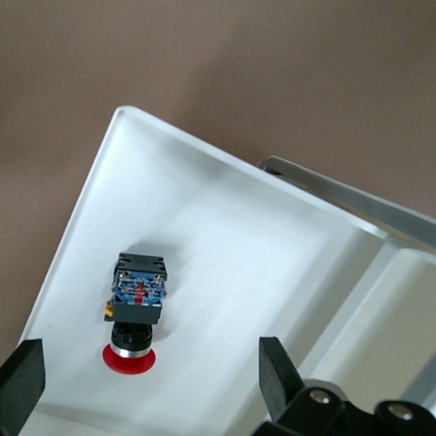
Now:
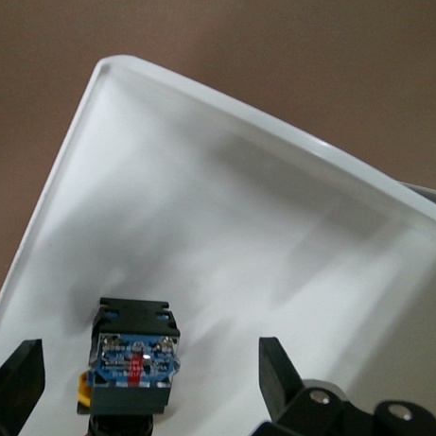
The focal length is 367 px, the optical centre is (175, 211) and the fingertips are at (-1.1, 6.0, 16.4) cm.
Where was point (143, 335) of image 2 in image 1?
[144, 273]
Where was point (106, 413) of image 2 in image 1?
[121, 321]
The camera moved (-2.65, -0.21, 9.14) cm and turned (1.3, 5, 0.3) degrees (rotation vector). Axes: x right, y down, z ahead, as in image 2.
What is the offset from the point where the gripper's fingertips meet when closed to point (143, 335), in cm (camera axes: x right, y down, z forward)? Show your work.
Match in image 1: (144, 273)
Lens distortion: small
With the camera's turn undone = (144, 273) rotated by (-1.3, -5, -0.3) degrees = (112, 283)
Disparity in y = 283 − 335 = -52 px
Pixels from centre = 283 − 211 = 72 px
Depth = (focal length × move down − pixels from centre × move ahead) ÷ disparity = (367 × (-0.21) − 72 × 9.14) ÷ (-52) = (-77.07 − 658.08) ÷ (-52) = -735.15 ÷ (-52) = 14.1 cm
Right of the camera = (x − centre x) × depth ÷ focal length = (143 − 175) × 14.1 ÷ 367 = -1.2 cm
Down from the camera = (y − centre y) × depth ÷ focal length = (335 − 211) × 14.1 ÷ 367 = 4.8 cm
From the fingertips = (right, down, depth) − fingertips = (-1.2, 4.8, 14.1) − (-1.1, 6.0, 16.4) = (-0.1, -1.2, -2.3) cm
If I closed now, would that point be between the fingertips? maybe
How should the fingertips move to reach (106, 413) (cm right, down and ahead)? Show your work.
Match in image 1: (121, 321)
Lens distortion: small
With the camera's turn undone = (121, 321) rotated by (-1.3, -5, -0.3) degrees = (88, 332)
Disparity in y = 332 − 413 = -81 px
Pixels from centre = 332 − 211 = 121 px
Depth = (focal length × move down − pixels from centre × move ahead) ÷ disparity = (367 × (-0.21) − 121 × 9.14) ÷ (-81) = (-77.07 − 1105.94) ÷ (-81) = -1183.01 ÷ (-81) = 14.6 cm
Right of the camera = (x − centre x) × depth ÷ focal length = (106 − 175) × 14.6 ÷ 367 = -2.7 cm
Down from the camera = (y − centre y) × depth ÷ focal length = (413 − 211) × 14.6 ÷ 367 = 8.0 cm
From the fingertips = (right, down, depth) − fingertips = (-2.7, 8.0, 14.6) − (-1.1, 6.0, 16.4) = (-1.6, 2.0, -1.8) cm
If I closed now, would that point be between the fingertips? no
